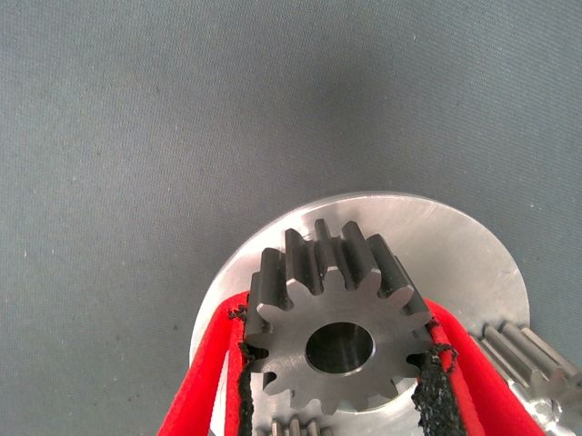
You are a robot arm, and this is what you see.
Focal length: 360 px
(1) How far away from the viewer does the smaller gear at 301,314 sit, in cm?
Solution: 7.6cm.
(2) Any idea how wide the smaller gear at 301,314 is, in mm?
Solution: 38mm.
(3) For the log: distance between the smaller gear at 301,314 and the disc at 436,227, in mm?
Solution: 72mm.
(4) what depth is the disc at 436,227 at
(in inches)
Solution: 5.0in.
